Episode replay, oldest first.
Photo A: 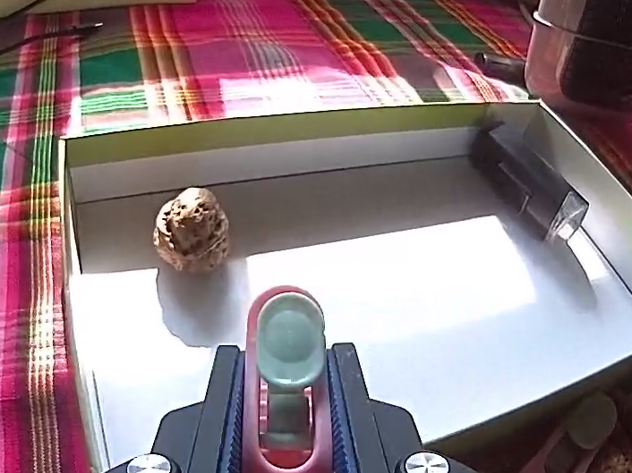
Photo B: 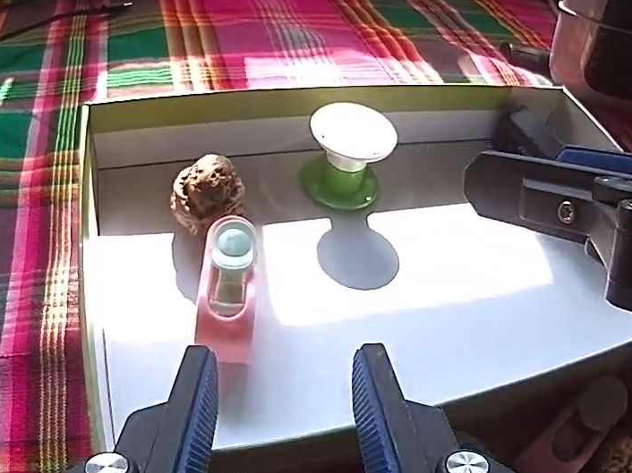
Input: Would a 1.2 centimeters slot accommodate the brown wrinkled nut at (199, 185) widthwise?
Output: nope
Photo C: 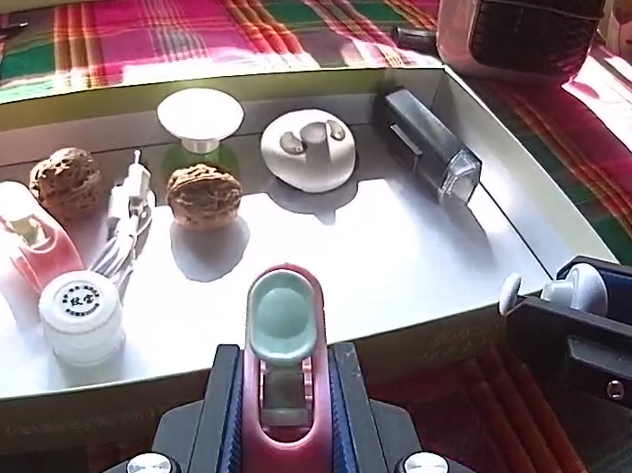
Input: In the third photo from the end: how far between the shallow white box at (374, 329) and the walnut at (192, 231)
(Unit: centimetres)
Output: 7.5 centimeters
